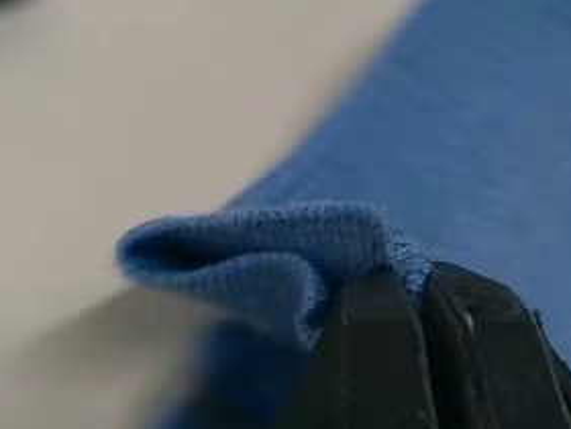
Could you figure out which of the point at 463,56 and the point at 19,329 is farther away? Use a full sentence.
Comparing how far the point at 463,56 and the point at 19,329 are from the camera, the farther is the point at 463,56.
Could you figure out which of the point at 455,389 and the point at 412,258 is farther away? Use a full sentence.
Comparing how far the point at 455,389 and the point at 412,258 are from the camera, the farther is the point at 412,258.
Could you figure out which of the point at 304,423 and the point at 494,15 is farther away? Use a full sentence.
Comparing how far the point at 304,423 and the point at 494,15 are from the camera, the farther is the point at 494,15.
